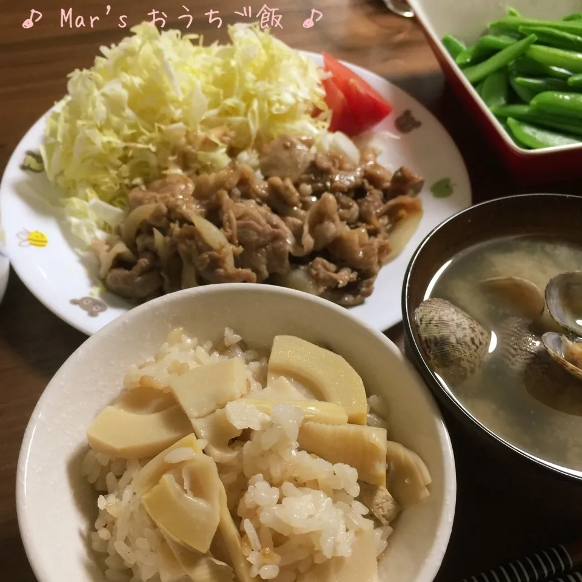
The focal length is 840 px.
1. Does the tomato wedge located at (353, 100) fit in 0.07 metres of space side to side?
Yes.
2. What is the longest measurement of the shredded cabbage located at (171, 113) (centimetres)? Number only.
14.2
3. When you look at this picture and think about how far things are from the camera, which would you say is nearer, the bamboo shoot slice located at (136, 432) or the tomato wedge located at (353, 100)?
bamboo shoot slice
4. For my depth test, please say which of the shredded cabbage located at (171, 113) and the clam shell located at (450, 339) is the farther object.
shredded cabbage
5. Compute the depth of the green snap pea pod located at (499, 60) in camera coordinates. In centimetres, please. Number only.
43.2
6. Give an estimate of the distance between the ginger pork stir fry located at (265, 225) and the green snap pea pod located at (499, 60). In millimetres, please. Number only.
157
